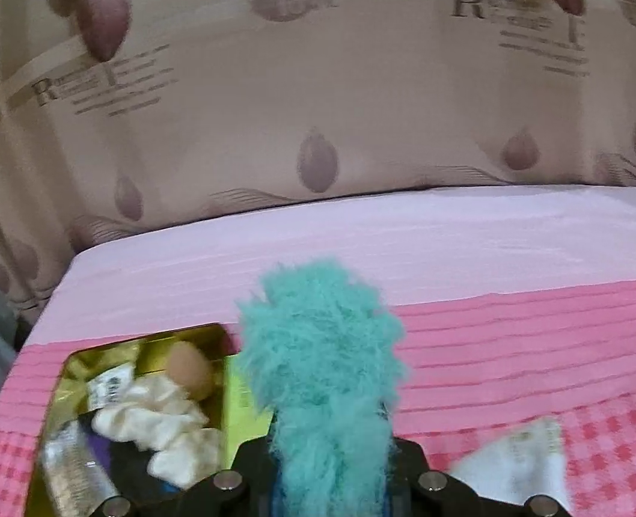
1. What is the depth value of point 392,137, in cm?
43.9 centimetres
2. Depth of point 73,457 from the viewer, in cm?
18.8 centimetres
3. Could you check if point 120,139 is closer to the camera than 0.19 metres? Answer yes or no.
no
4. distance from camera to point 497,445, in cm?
17.4 centimetres
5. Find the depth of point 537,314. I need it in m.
0.294 metres
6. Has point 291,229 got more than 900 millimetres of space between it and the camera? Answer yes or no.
no
